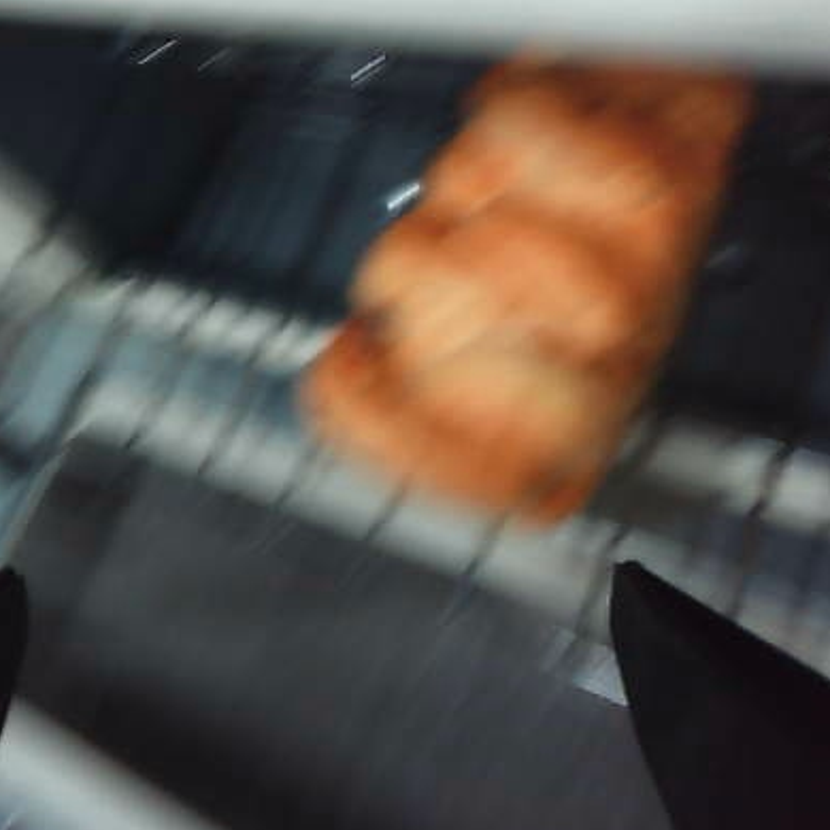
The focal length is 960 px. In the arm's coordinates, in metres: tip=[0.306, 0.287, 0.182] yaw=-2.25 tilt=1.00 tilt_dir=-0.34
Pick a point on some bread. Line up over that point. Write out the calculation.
Bread: at (535, 286)
Spot straight below the gripper: (589, 771)
Offset right in the picture ≈ 0.027 m (measured in the arm's xy plane; from this camera angle, the point appears left of the landing spot)
Offset up in the picture ≈ 0.058 m
Picture right, in the arm's axes = (cos(yaw), sin(yaw)) = (cos(-2.25), sin(-2.25)) = (-0.628, -0.778)
Picture up, in the arm's axes = (-sin(yaw), cos(yaw)) = (0.778, -0.628)
Move = offset right · picture right + offset up · picture up = 0.027 · (-0.628, -0.778) + 0.058 · (0.778, -0.628) = (0.028, -0.057) m
Target = tip + move = (0.306, 0.287) + (0.028, -0.057) = (0.334, 0.230) m
Length of the move = √(0.028² + (-0.057)²) = 0.064 m
Lined up to begin with (within 0.02 m)? 0.064 ≥ 0.02, so no
